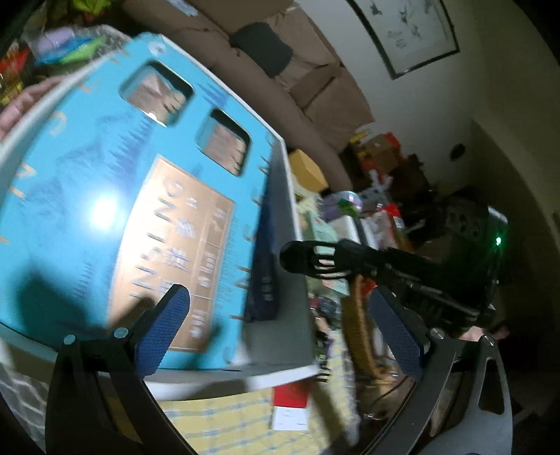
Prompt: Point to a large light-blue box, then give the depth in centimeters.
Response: (104, 210), 11.3 cm

